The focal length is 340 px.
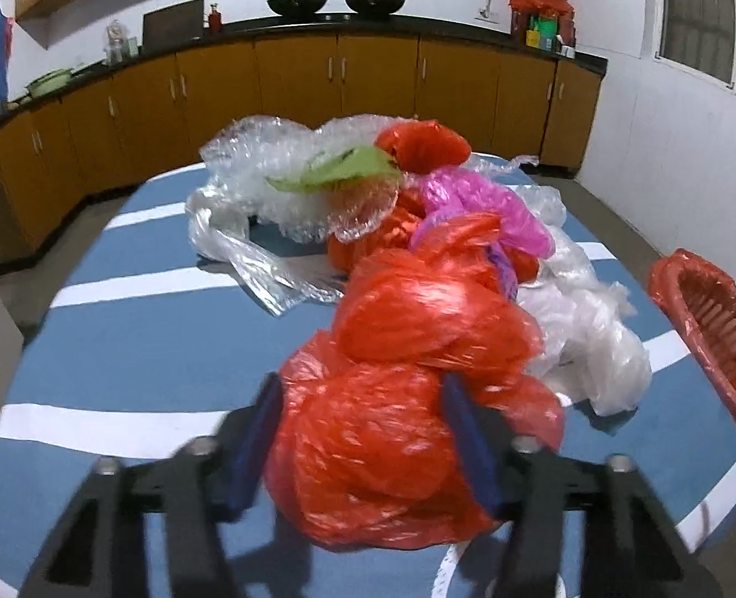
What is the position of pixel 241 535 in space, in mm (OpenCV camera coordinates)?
(-54, 102, 112)

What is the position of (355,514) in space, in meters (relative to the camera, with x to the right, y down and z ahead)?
(-0.004, 0.075, 0.102)

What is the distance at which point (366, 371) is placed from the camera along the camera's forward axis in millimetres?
117

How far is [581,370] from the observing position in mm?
154

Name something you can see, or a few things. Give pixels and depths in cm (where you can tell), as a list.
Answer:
- basket (667, 279)
- blue striped table (146, 290): 22.6 cm
- pink bag (484, 207)
- crumpled red plastic bag (395, 434): 10.2 cm

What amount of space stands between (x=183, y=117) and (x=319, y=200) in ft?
5.25

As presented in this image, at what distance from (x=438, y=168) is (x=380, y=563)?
0.23 m

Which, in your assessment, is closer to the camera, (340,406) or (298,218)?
(340,406)

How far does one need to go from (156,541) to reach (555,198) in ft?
1.19

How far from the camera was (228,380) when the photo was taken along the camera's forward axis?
17.4 centimetres

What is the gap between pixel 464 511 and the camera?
11.0 cm

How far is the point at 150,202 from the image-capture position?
0.34 metres

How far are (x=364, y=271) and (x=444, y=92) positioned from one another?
165.1 centimetres

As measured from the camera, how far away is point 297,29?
1.12 m

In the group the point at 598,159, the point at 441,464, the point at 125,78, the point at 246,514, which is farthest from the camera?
the point at 598,159

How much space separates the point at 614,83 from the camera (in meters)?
1.25

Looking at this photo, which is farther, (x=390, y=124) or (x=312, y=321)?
(x=390, y=124)

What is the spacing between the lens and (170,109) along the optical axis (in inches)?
48.79
